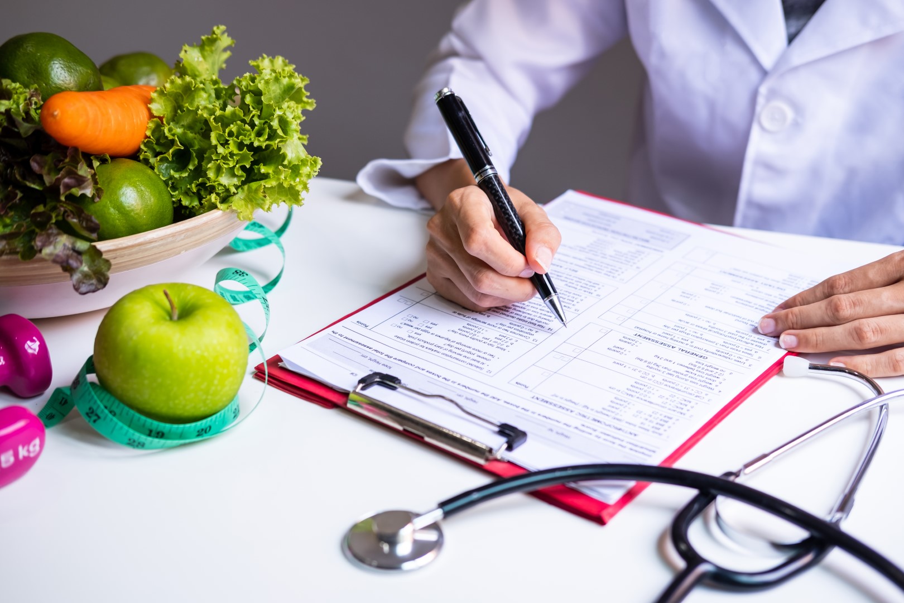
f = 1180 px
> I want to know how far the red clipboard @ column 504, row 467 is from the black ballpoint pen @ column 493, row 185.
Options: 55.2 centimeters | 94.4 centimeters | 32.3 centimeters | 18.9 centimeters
18.9 centimeters
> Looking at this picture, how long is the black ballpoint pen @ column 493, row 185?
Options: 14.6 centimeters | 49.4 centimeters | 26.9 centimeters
14.6 centimeters
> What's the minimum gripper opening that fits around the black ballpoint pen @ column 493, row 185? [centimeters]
1.1 centimeters
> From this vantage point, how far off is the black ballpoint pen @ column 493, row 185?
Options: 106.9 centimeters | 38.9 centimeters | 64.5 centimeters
64.5 centimeters
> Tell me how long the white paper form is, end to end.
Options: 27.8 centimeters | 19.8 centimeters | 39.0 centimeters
27.8 centimeters
